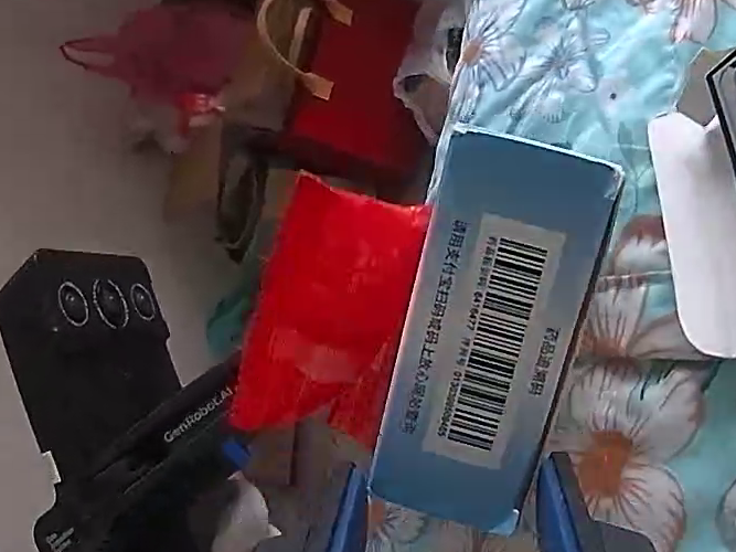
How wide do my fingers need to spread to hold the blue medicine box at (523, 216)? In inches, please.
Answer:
about 1.1 in
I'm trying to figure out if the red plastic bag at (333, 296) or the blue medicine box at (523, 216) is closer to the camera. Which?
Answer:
the blue medicine box
